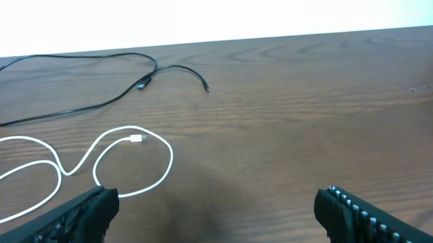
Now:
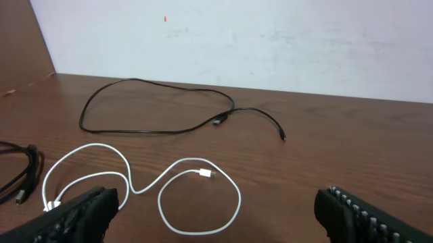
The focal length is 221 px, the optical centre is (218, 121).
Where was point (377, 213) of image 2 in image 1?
on the gripper
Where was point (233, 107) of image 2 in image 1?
[155, 68]
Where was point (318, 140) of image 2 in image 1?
[238, 84]
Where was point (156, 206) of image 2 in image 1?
[93, 180]
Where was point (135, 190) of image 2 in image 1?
[67, 171]
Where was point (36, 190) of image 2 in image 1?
out of view
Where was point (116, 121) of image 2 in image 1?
[27, 107]
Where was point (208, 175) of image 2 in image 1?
[139, 139]
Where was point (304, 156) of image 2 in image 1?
[226, 102]
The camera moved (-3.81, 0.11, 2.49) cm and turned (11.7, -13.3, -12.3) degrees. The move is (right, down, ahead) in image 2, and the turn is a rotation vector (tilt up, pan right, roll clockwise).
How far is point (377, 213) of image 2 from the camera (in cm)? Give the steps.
In image 1: it moves with the camera, so can't triangulate
Estimated depth ≈ 6.8 cm
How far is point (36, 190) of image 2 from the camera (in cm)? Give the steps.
In image 1: out of view, so can't triangulate
Estimated depth ≈ 29.3 cm
